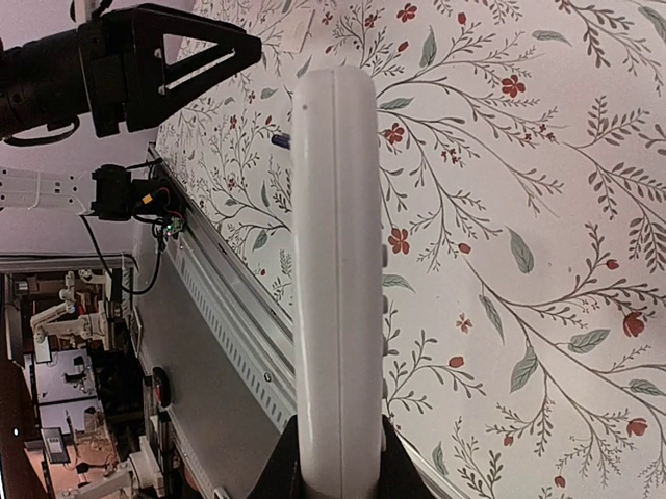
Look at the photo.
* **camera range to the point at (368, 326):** 6.1 cm
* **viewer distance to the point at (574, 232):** 15.3 cm
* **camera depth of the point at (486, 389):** 18.8 cm
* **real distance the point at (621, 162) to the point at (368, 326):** 16.2 cm
